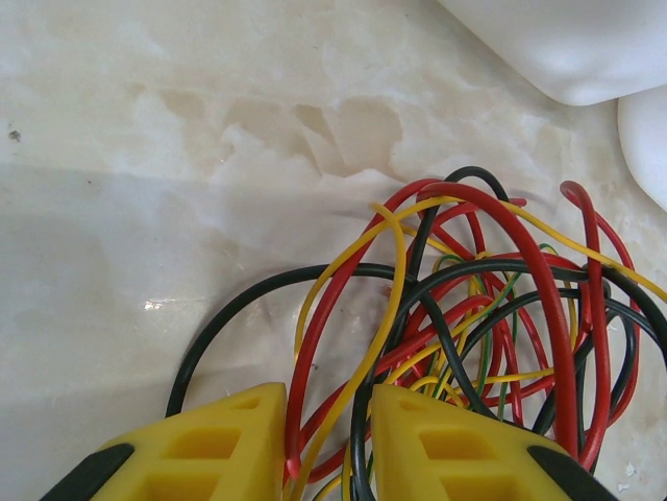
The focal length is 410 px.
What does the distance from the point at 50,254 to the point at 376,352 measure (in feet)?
0.239

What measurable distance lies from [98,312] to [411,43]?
13.0 cm

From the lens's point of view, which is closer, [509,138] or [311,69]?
[311,69]

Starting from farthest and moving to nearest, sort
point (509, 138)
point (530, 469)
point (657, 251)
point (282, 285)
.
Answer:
1. point (657, 251)
2. point (509, 138)
3. point (282, 285)
4. point (530, 469)

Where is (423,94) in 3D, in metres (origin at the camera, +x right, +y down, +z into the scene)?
(0.034, -0.057, 0.145)

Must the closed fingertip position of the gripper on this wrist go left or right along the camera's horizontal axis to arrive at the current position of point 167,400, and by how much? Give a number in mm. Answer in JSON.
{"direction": "left", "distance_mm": 38}

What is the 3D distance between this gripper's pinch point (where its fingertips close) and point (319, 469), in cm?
2.7

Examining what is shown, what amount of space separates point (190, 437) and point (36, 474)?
3.7cm

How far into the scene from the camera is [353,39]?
0.429ft

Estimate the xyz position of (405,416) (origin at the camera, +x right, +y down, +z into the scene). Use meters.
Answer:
(0.014, 0.029, 0.074)

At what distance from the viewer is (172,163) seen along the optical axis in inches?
3.90

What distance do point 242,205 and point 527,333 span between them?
0.127 metres

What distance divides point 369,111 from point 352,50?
2.0 cm

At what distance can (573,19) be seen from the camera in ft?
0.428

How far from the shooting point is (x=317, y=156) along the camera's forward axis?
12.0 centimetres

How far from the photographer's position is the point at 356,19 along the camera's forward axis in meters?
0.132

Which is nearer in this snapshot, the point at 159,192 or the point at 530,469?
the point at 530,469

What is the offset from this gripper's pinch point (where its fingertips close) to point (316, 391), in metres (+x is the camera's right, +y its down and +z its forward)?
(-0.004, 0.004, 0.021)

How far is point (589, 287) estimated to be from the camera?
0.366 ft

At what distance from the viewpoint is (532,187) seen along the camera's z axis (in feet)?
0.573

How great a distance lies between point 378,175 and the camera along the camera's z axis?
0.132m

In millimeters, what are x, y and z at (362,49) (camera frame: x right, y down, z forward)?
(12, -66, 132)

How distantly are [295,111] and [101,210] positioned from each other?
5.8cm

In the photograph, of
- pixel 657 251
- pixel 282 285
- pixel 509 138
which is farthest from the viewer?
pixel 657 251

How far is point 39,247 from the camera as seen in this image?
0.276 feet

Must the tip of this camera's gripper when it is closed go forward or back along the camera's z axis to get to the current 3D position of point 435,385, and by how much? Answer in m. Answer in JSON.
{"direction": "forward", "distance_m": 0.025}
